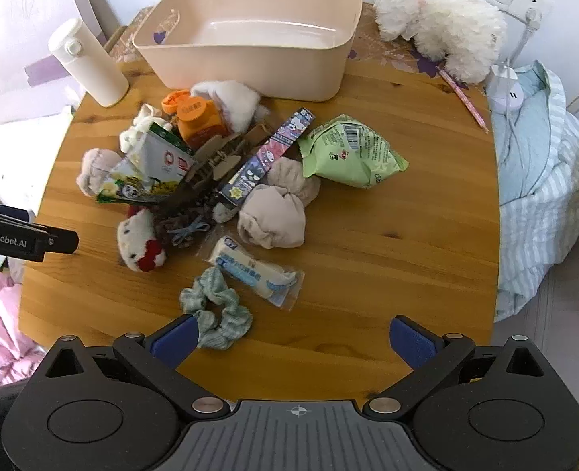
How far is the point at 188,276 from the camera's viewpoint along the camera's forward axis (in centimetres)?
30.6

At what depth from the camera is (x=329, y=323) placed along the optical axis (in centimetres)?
28.3

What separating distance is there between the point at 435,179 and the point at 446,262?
0.346 ft

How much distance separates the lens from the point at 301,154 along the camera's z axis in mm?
301

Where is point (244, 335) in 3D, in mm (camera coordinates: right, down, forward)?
(-55, 121, 293)

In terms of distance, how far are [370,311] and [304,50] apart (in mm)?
293

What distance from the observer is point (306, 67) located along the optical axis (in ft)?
0.782

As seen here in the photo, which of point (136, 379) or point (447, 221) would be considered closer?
point (136, 379)

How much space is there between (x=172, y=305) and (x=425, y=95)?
46.2cm

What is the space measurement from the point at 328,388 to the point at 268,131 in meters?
0.324

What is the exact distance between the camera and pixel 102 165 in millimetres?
279

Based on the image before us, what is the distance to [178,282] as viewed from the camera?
30.6 centimetres

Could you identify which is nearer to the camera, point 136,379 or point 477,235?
point 136,379

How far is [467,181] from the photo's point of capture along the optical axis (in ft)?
0.920

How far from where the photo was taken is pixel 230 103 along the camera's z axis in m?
0.281

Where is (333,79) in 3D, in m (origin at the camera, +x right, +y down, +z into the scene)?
(0.051, -0.185, 0.262)

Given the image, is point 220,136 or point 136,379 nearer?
point 136,379

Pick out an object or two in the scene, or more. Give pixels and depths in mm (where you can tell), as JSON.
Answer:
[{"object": "green scrunchie", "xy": [216, 308], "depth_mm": 297}, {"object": "fluffy white toy", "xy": [441, 27]}, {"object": "white flask", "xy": [88, 65]}, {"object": "empty beige bin", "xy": [252, 35], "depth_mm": 339}, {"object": "orange bottle", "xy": [198, 121], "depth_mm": 263}, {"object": "green pouch", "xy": [351, 153], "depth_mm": 240}]
